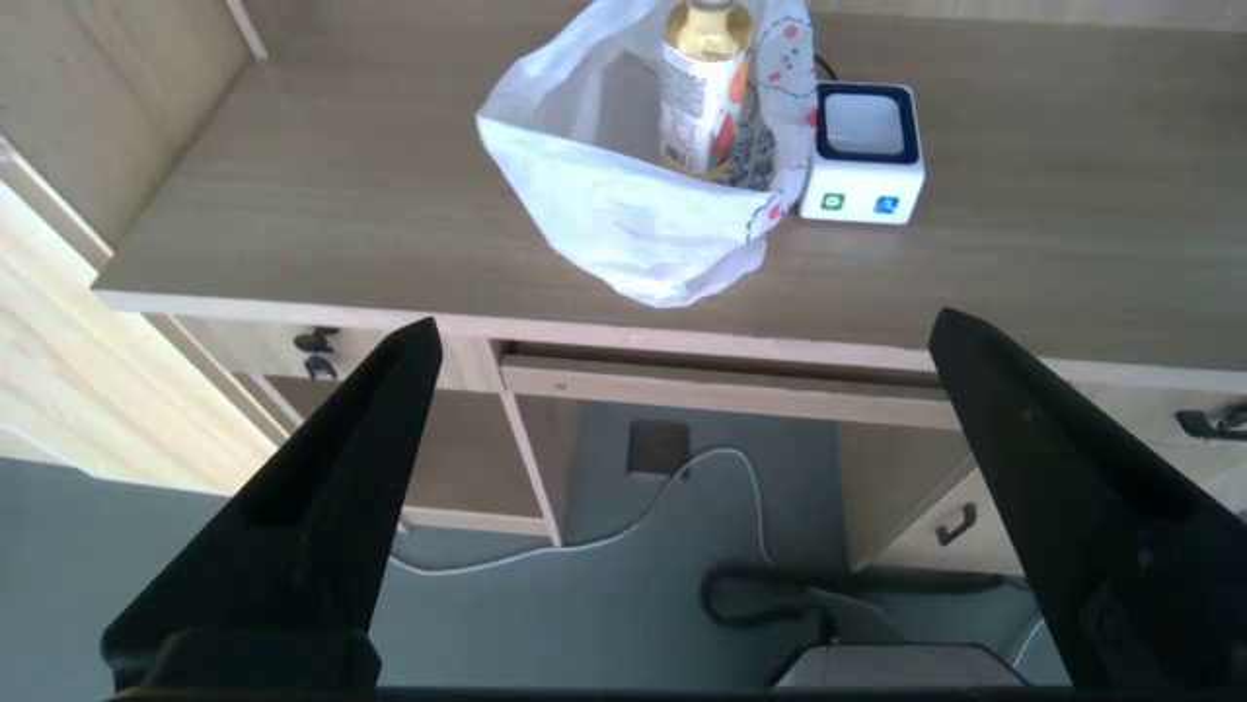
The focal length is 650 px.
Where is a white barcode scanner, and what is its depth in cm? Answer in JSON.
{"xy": [868, 172], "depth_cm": 52.2}
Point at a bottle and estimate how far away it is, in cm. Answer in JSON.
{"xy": [708, 41], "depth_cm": 48.0}
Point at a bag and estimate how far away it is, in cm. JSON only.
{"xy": [659, 231], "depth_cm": 46.8}
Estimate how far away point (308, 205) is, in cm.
57.5
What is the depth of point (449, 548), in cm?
112.8
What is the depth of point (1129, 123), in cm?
63.8
